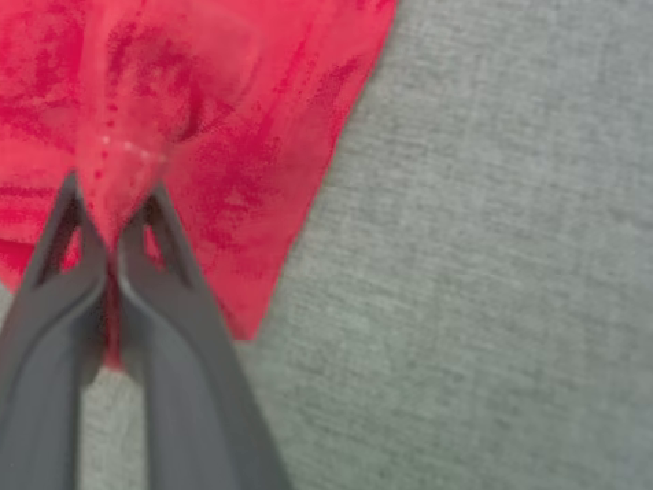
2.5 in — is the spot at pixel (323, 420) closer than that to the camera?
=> No.
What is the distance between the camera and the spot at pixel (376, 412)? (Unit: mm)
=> It's 142 mm away.
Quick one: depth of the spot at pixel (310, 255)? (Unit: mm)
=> Around 146 mm.
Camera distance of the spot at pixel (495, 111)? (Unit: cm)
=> Depth: 15.7 cm.
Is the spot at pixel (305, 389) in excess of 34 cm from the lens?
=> No.
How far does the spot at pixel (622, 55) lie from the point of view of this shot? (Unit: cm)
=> The spot at pixel (622, 55) sits about 16.4 cm away.
